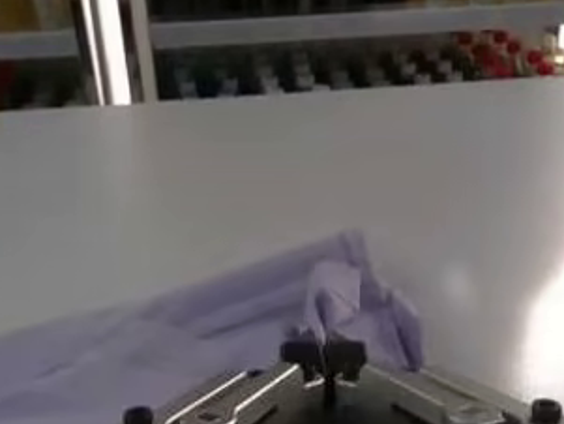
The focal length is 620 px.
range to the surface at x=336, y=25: 39.3 inches.
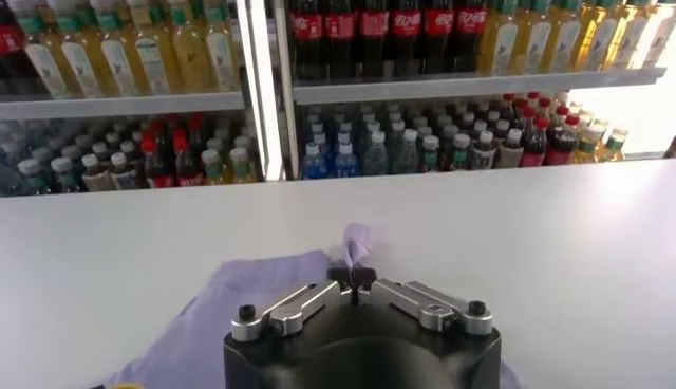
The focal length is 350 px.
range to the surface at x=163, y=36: 28.5 inches.
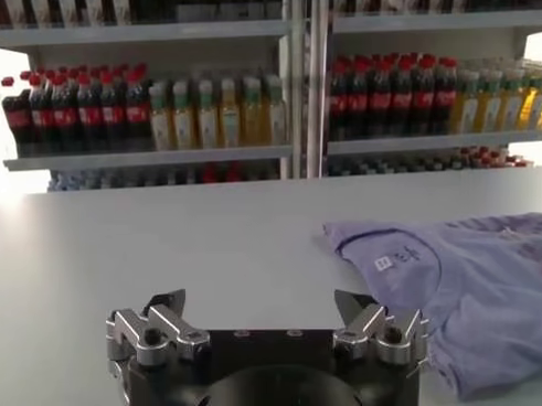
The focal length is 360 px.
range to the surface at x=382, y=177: 25.8 inches.
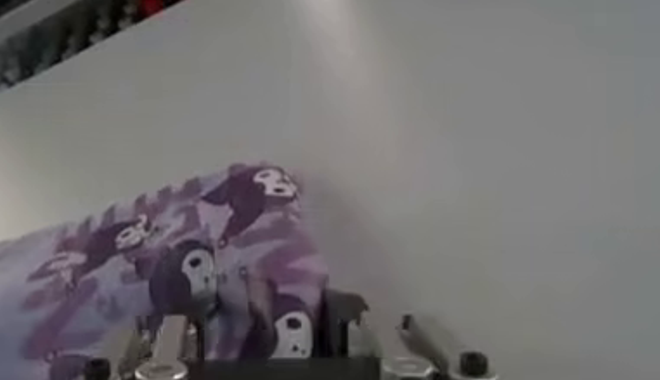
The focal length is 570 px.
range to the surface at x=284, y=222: 8.9 inches.
